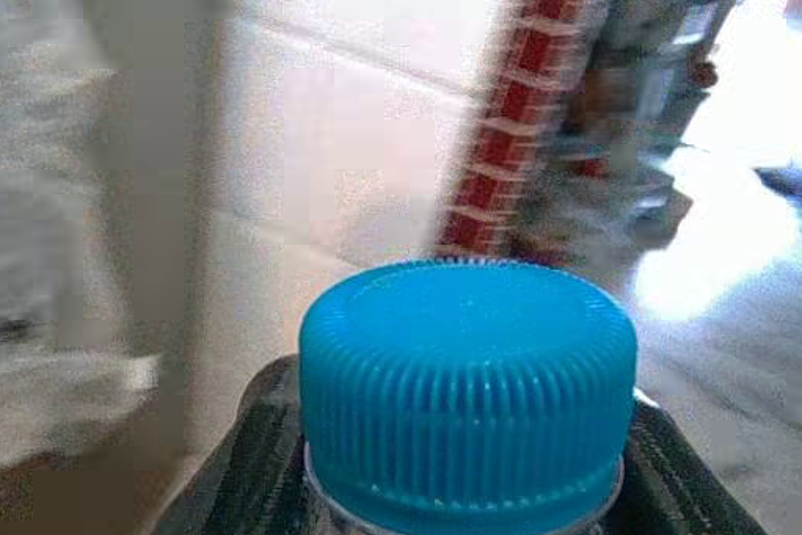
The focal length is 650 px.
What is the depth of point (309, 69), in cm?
63.3
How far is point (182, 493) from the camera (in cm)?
6.8
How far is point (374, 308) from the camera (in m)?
0.07
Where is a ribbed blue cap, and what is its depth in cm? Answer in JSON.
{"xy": [466, 393], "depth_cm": 5.6}
